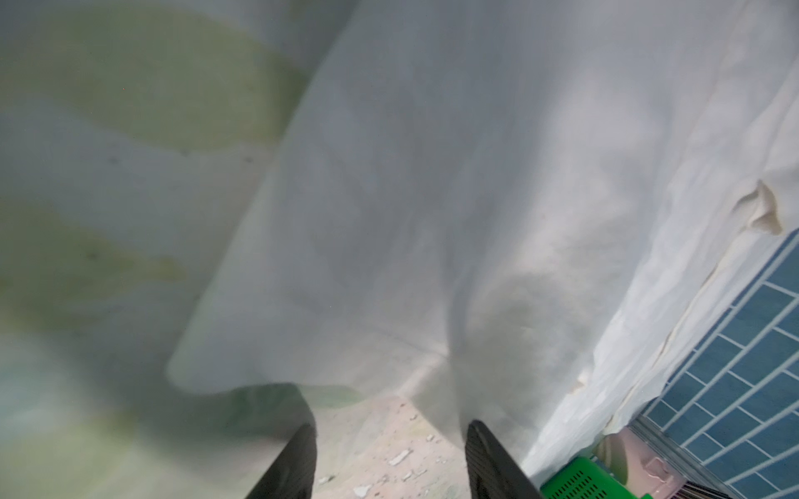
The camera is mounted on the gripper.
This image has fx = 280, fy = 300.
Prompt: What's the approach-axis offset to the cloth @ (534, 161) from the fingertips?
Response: 0.7 inches

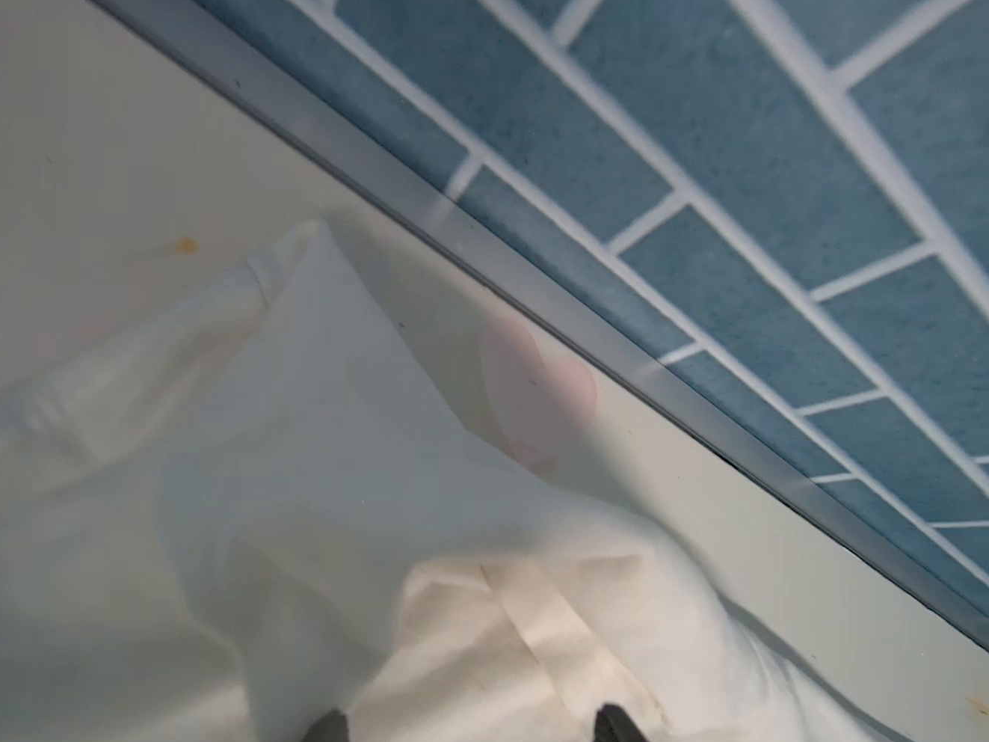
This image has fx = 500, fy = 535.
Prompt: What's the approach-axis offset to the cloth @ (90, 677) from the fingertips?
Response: 0.6 inches

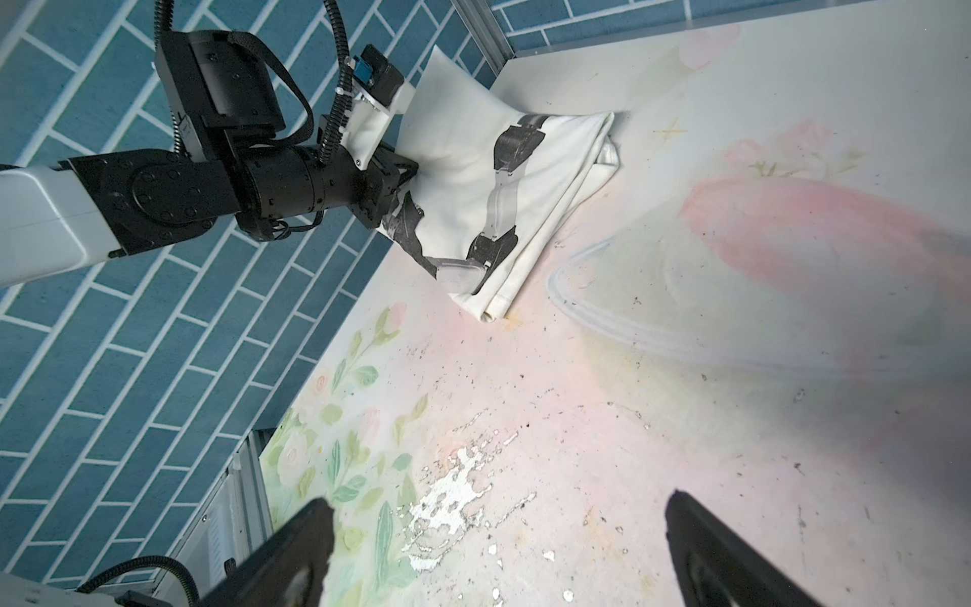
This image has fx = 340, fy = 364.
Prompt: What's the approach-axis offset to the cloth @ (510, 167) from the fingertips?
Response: 14.5 inches

